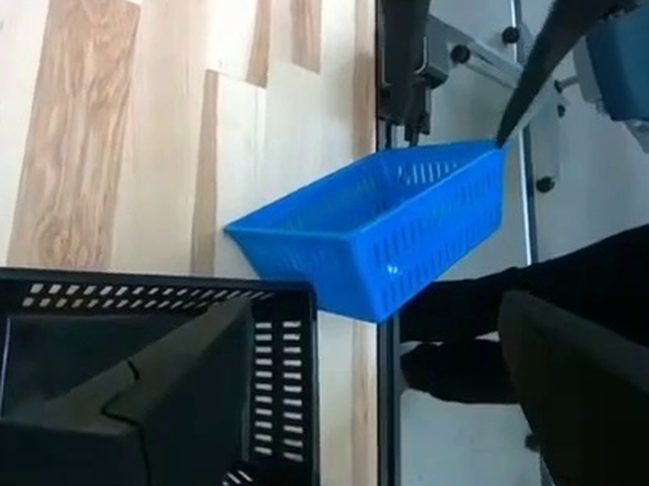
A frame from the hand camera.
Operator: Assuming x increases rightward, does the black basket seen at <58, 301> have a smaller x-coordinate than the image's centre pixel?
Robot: yes
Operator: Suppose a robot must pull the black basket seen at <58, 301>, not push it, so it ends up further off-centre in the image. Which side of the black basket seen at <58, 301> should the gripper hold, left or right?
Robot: left
